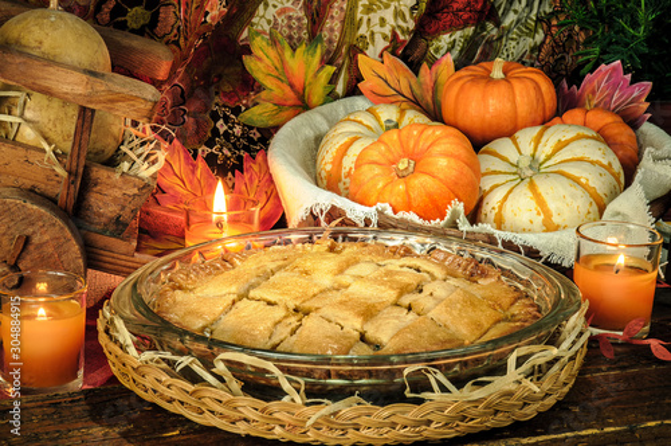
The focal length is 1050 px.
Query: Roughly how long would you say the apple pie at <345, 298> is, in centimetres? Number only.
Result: 20.8
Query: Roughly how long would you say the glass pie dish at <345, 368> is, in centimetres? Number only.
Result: 22.0
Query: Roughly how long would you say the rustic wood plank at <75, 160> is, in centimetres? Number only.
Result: 6.6
